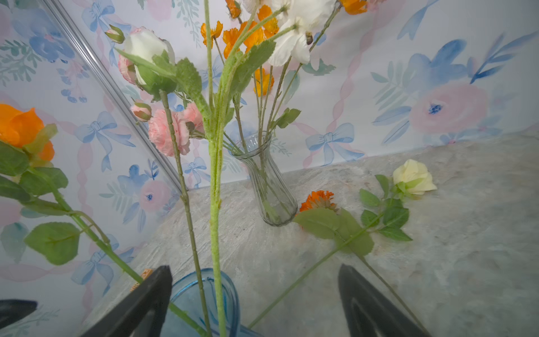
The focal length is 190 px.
(1) The stem @ x=161, y=93, left or right of the fingertips, and how much? Tell me briefly.
Solution: Roughly 110 mm left for the stem @ x=161, y=93.
(2) How far is the stem @ x=161, y=93 from where the picture was taken? Answer in a sentence.
Solution: I'd estimate 213 mm.
(3) My camera shows the stem @ x=161, y=93; should I move up or down in this frame to point straight at it? Answer in a sentence.
Solution: Head up to aim at the stem @ x=161, y=93.
